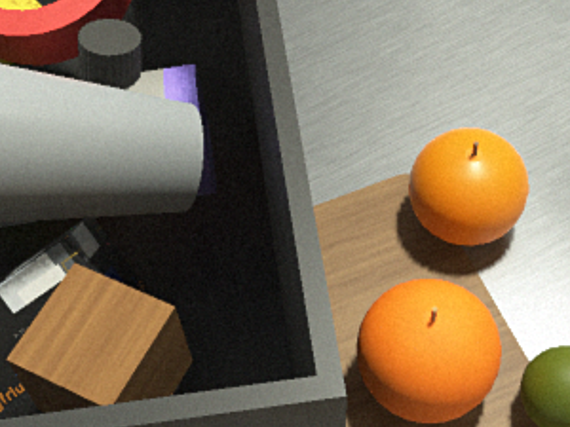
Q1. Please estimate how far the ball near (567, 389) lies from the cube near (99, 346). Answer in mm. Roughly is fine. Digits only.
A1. 227

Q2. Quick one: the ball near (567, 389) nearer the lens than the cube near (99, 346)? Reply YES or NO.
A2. NO

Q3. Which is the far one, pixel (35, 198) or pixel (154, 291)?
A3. pixel (154, 291)

